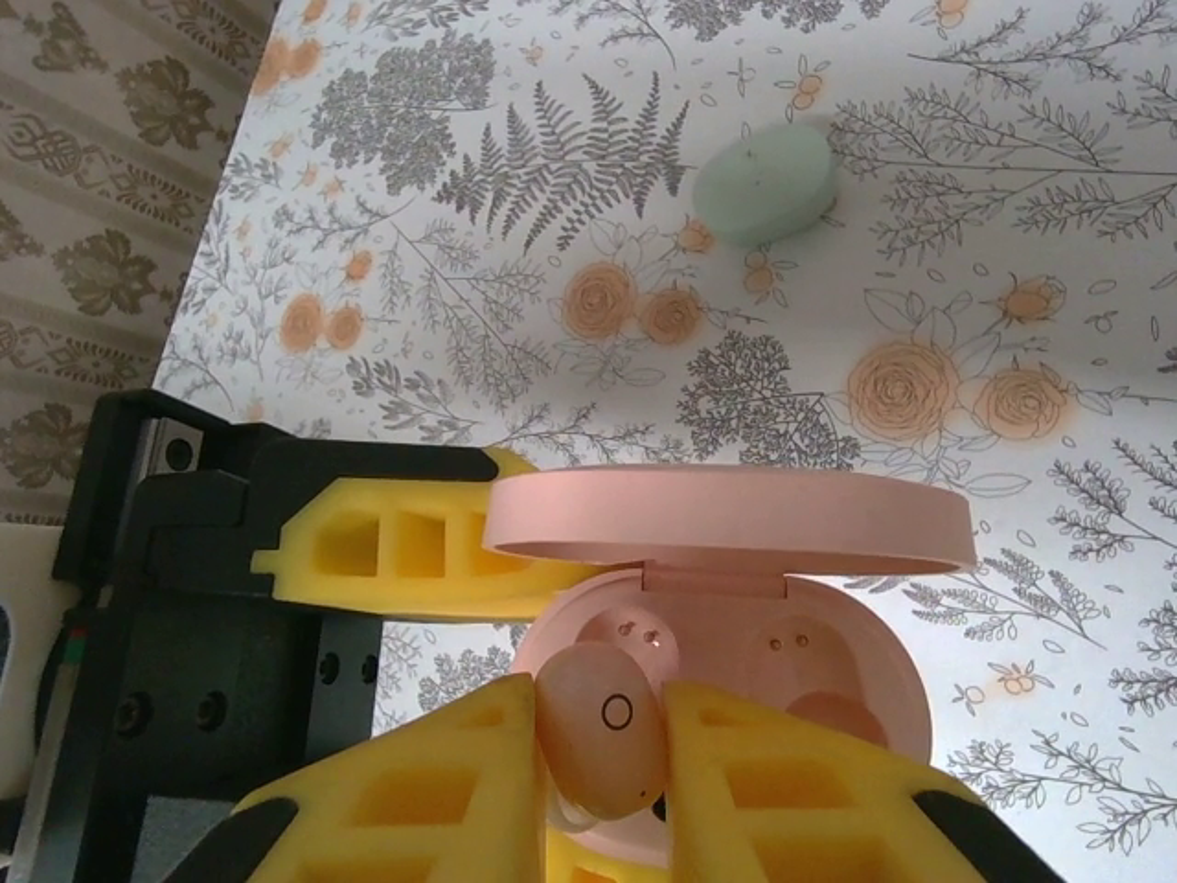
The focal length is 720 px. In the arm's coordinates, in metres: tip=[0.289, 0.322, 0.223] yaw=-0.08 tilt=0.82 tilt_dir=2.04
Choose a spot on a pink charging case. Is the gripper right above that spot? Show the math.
Pink charging case: pixel (705, 602)
Where the gripper would land: (602, 714)
Error right in the picture ≈ 0.009 m
Error up in the picture ≈ 0.015 m
Picture right, in the arm's axes = (cos(yaw), sin(yaw)) = (cos(-0.08), sin(-0.08)) = (0.997, -0.080)
Picture up, in the arm's axes = (-sin(yaw), cos(yaw)) = (0.080, 0.997)
Move = error right · picture right + error up · picture up = 0.009 · (0.997, -0.080) + 0.015 · (0.080, 0.997) = (0.010, 0.014) m
New position = tip + move = (0.289, 0.322) + (0.010, 0.014) = (0.299, 0.336) m
Distance to move = √(0.010² + 0.014²) = 0.017 m
Lined up (within 0.02 m)? 0.017 < 0.02, so yes
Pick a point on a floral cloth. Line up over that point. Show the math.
Floral cloth: pixel (455, 249)
Where the gripper would land: (602, 714)
Error right in the picture ≈ -0.199 m
Error up in the picture ≈ 0.216 m
Picture right, in the arm's axes = (cos(yaw), sin(yaw)) = (cos(-0.08), sin(-0.08)) = (0.997, -0.080)
Picture up, in the arm's axes = (-sin(yaw), cos(yaw)) = (0.080, 0.997)
Move = error right · picture right + error up · picture up = -0.199 · (0.997, -0.080) + 0.216 · (0.080, 0.997) = (-0.181, 0.231) m
New position = tip + move = (0.289, 0.322) + (-0.181, 0.231) = (0.108, 0.553) m
Distance to move = √((-0.181)² + 0.231²) = 0.293 m
Already lined up (within 0.02 m)? 0.293 ≥ 0.02, so no
